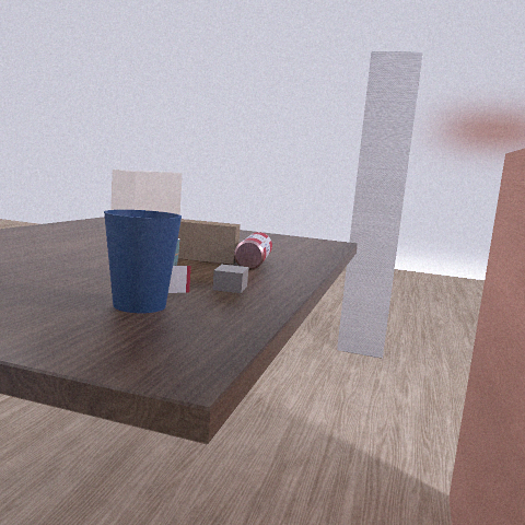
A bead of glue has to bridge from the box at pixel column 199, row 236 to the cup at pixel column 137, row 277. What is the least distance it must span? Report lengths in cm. 29 centimeters.
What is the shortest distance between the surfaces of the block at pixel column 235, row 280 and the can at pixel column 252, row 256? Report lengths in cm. 12 centimeters.
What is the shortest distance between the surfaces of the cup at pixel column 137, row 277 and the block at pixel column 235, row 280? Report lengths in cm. 10 centimeters.
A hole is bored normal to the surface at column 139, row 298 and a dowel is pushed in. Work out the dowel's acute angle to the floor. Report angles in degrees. 7 degrees.
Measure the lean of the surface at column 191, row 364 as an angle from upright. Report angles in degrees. 90 degrees.
